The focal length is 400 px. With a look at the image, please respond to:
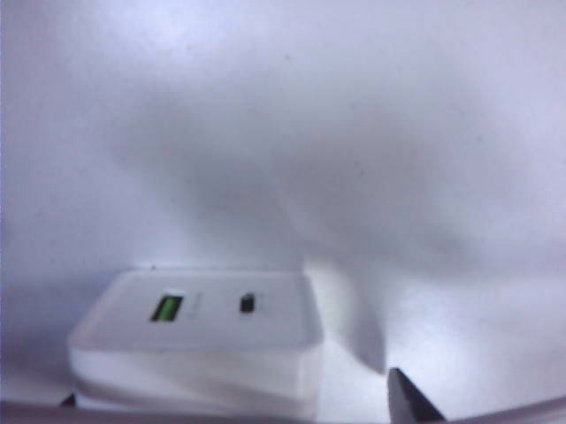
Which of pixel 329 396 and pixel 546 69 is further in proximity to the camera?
pixel 329 396

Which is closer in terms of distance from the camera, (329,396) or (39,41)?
(39,41)

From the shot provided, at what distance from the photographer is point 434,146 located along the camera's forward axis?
93 millimetres

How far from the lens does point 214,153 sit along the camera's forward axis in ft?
0.301

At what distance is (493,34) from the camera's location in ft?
0.283

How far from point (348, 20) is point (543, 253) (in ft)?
0.246

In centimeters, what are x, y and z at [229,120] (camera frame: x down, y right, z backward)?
(-2.1, -1.4, -9.0)

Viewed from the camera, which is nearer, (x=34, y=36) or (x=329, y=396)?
(x=34, y=36)

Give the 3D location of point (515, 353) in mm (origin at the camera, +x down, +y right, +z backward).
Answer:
(39, 62, -112)

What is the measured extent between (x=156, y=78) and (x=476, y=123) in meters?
0.072

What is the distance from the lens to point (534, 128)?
0.305ft

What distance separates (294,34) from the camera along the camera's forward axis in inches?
3.35

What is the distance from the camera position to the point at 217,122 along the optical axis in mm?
90

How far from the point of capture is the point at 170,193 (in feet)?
0.310

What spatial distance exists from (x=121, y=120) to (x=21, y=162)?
25mm

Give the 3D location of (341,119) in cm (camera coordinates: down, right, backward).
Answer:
(-2.1, 1.2, -9.1)

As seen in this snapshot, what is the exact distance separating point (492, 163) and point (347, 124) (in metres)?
0.036

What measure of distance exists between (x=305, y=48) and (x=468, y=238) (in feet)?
0.198

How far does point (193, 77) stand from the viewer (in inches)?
3.42

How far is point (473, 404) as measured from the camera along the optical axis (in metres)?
0.116
